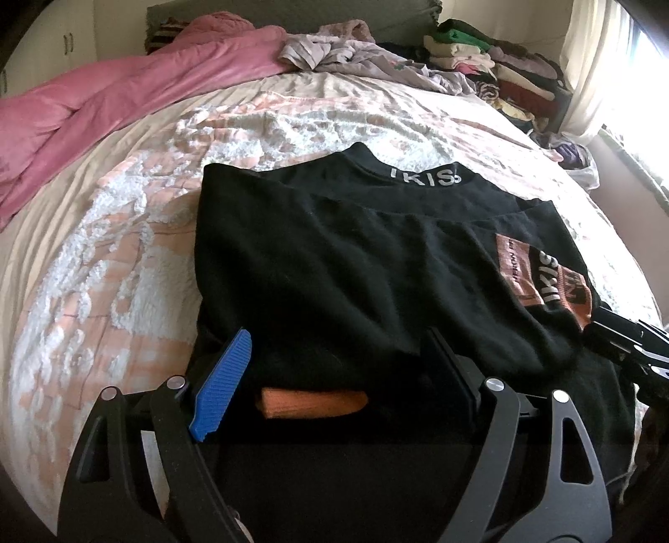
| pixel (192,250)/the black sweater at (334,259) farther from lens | Pixel (192,250). |
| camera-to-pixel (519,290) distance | 161 millimetres. |
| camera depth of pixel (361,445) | 99 millimetres. |
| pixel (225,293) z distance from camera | 127 millimetres. |
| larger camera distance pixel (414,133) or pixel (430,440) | Pixel (414,133). |
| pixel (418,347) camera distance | 116 millimetres. |
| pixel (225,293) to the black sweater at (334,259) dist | 64 millimetres. |
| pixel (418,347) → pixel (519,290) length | 112 millimetres. |
